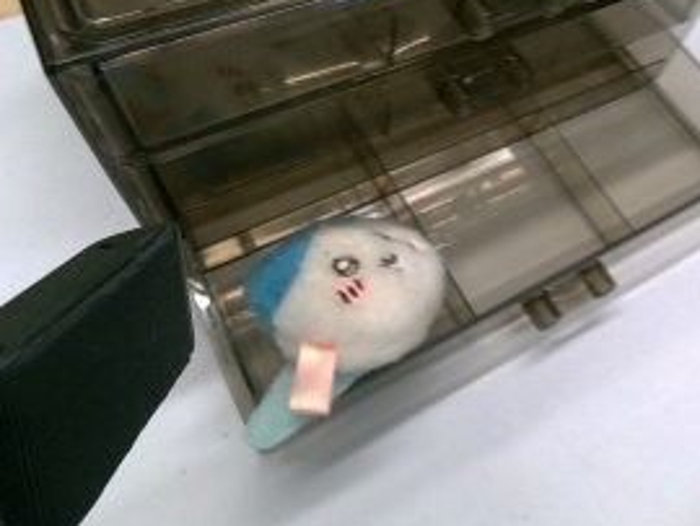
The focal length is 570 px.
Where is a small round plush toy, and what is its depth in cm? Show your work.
Position in the image: (346, 286)
Endpoints: (272, 253), (362, 371)
Span in pixels = √((362 − 272)² + (371 − 253)²) = 148 px
True span ≈ 4.4 cm
Depth = focal length × true span ÷ span in pixels = 570 × 4.4 ÷ 148 = 16.9 cm
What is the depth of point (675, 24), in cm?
23.6
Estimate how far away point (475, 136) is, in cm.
24.2
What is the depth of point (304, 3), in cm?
13.0
